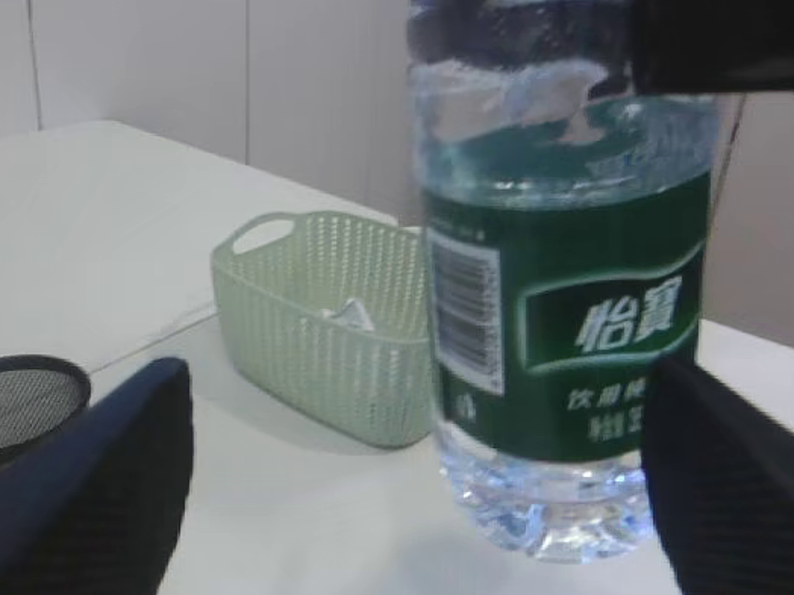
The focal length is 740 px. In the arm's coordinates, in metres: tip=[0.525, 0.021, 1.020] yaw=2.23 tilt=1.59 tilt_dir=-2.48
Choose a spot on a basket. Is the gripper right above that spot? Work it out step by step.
Basket: at (358, 380)
Where the gripper would land: below the image
Gap right in the image ≈ -0.015 m
Gap up in the image ≈ 0.312 m
Image right, in the arm's axes = (cos(yaw), sin(yaw)) = (cos(2.23), sin(2.23)) = (-0.612, 0.790)
Image up, in the arm's axes = (-sin(yaw), cos(yaw)) = (-0.790, -0.612)
Move = gap right × image right + gap up × image up = -0.015 × (-0.612, 0.790) + 0.312 × (-0.790, -0.612) = (-0.237, -0.203) m
New position = tip + move = (0.525, 0.021) + (-0.237, -0.203) = (0.288, -0.182) m
Length of the move = √((-0.237)² + (-0.203)²) = 0.312 m
Lined up (within 0.02 m)? 0.312 ≥ 0.02, so no
